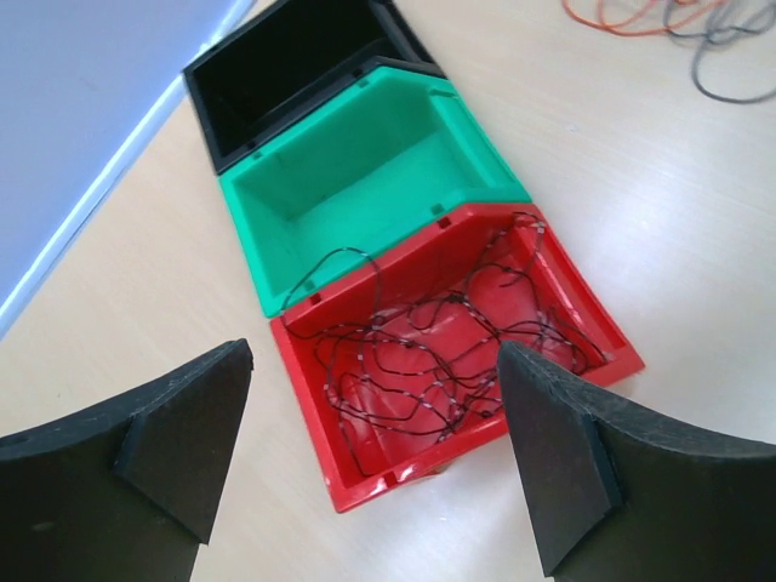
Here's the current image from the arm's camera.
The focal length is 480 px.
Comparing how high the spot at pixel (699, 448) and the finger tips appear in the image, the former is lower.
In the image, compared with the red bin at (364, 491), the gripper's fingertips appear higher.
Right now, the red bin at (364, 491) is 0.122 meters from the gripper tips.
